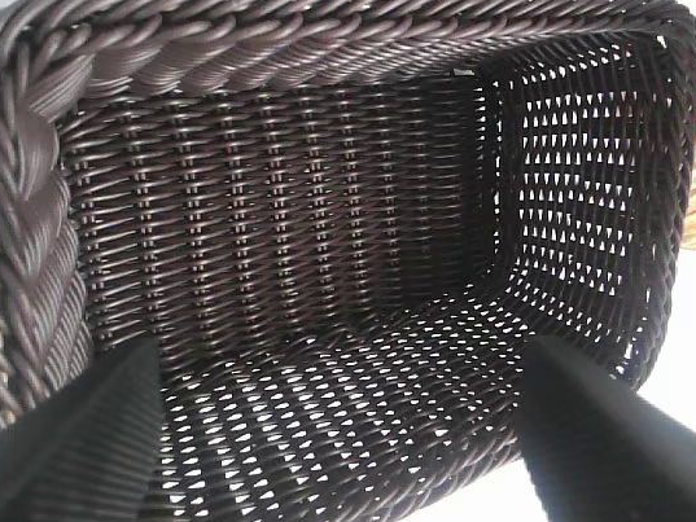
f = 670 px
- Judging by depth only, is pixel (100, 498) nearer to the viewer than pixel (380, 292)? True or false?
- true
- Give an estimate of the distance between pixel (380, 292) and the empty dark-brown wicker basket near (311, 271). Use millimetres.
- approximately 43 millimetres
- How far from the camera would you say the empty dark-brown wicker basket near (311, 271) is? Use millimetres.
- approximately 325 millimetres
